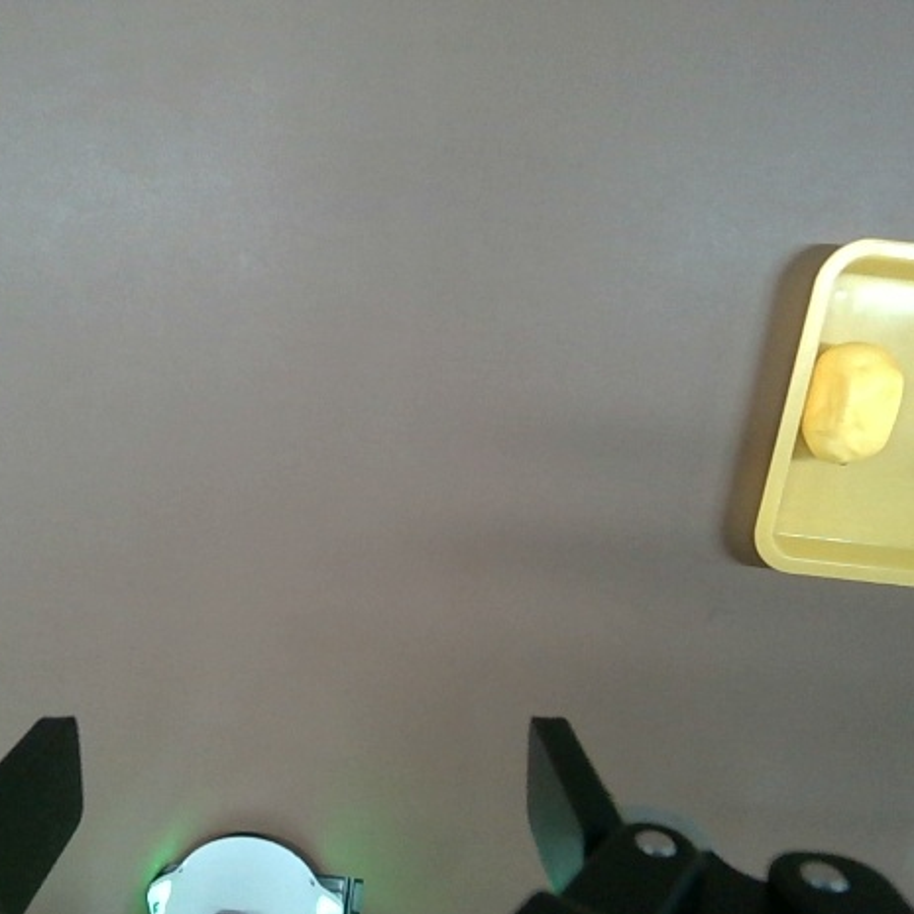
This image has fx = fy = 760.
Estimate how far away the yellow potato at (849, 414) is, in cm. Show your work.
True span ≈ 9.1 cm
Endpoints: (837, 463), (867, 345)
Span in the image = √((867 − 837)² + (463 − 345)²) = 122 px
Depth = focal length × true span ÷ span in the image = 760 × 9.1 ÷ 122 = 56.7 cm
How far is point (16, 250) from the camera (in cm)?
60.9
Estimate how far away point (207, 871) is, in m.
0.708
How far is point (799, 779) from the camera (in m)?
0.674
